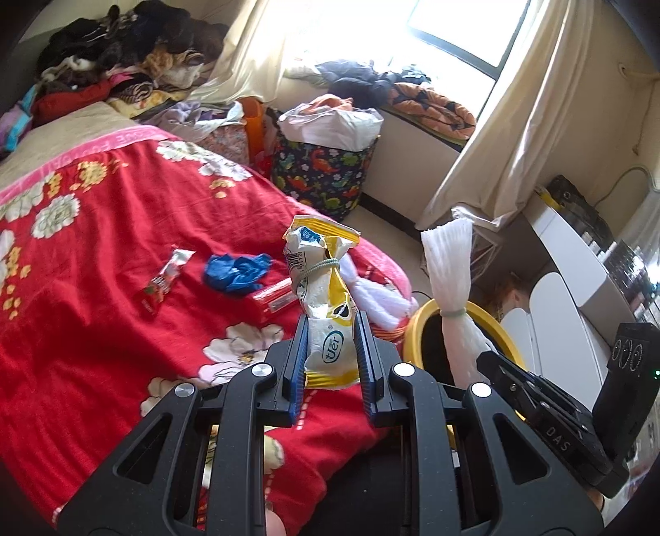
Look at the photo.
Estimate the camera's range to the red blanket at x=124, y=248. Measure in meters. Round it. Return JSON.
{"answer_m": 0.23}
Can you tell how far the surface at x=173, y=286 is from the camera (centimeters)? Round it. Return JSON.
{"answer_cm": 24}
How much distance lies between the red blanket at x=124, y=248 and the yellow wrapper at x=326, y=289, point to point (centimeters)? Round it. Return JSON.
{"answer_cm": 27}
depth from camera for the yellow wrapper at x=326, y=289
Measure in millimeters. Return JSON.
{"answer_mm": 122}
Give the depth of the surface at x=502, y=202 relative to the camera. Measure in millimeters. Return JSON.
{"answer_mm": 1025}
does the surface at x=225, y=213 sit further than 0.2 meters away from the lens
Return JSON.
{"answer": true}
